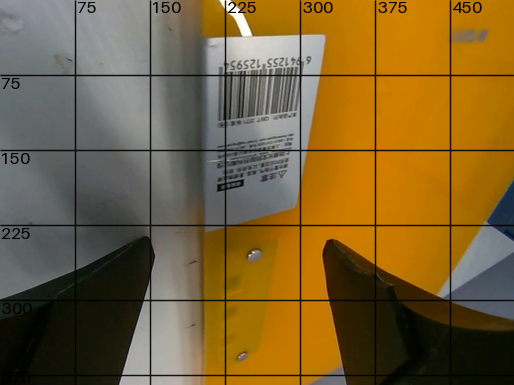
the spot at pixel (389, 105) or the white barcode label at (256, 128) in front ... the white barcode label at (256, 128)
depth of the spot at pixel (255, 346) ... 9 inches
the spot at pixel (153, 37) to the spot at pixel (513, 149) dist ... 9 inches
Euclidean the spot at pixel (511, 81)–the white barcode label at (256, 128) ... 6 inches
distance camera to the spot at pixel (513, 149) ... 9 inches
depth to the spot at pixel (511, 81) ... 8 inches
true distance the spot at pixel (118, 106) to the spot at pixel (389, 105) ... 4 inches
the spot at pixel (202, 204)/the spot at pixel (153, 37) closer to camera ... the spot at pixel (153, 37)
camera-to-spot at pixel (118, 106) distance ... 4 inches
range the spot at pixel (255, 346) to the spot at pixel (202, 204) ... 5 inches
